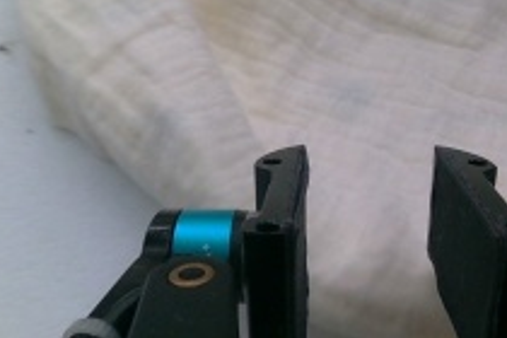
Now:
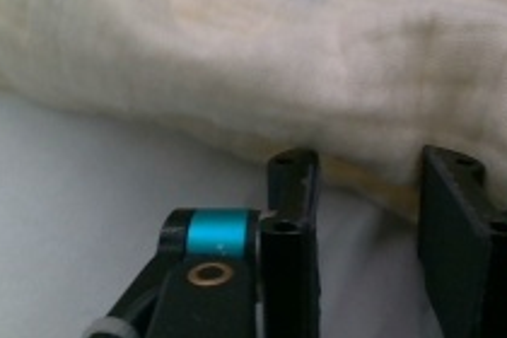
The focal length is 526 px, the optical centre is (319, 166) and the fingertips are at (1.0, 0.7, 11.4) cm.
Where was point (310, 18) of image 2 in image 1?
[355, 116]
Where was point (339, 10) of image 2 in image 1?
[378, 110]
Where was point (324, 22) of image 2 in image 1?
[367, 120]
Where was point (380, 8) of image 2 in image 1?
[412, 108]
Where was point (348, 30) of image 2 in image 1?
[386, 126]
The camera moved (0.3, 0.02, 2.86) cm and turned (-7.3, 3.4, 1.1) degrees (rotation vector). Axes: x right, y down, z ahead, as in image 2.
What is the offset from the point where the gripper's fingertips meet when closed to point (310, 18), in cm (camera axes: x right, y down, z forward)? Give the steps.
Same point in image 1: (355, 116)
Lens distortion: small
Without the rotation = (355, 116) rotated by (7.3, -3.4, -1.1) degrees = (322, 47)
Disparity in y = 47 - 18 = 29 px
Pixels from centre = 47 - 166 = -119 px
Depth = (focal length · move down - pixels from centre · move ahead) / disparity = (526 · 0.02 - (-119) · 2.86) / 29 = (10.52 - (-340.34)) / 29 = 350.86 / 29 = 12.1 cm
Right of the camera = (x - centre x) · depth / focal length = (310 - 319) · 12.1 / 526 = -0.2 cm
Down from the camera = (y - centre y) · depth / focal length = (18 - 166) · 12.1 / 526 = -3.4 cm
Offset = (right, down, depth) - fingertips = (-0.2, -3.4, 12.1) - (1.0, 0.7, 11.4) = (-1.2, -4.1, 0.7) cm
Is that point where the fingertips would close? no
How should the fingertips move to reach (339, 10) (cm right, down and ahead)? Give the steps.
Same point in image 1: (378, 110)
Lens distortion: small
Without the rotation = (378, 110) rotated by (7.3, -3.4, -1.1) degrees = (346, 40)
Disparity in y = 40 - 10 = 30 px
Pixels from centre = 40 - 166 = -126 px
Depth = (focal length · move down - pixels from centre · move ahead) / disparity = (526 · 0.02 - (-126) · 2.86) / 30 = (10.52 - (-360.36)) / 30 = 370.88 / 30 = 12.4 cm
Right of the camera = (x - centre x) · depth / focal length = (339 - 319) · 12.4 / 526 = 0.5 cm
Down from the camera = (y - centre y) · depth / focal length = (10 - 166) · 12.4 / 526 = -3.7 cm
Offset = (right, down, depth) - fingertips = (0.5, -3.7, 12.4) - (1.0, 0.7, 11.4) = (-0.5, -4.4, 1.0) cm
Is that point where the fingertips would close? no
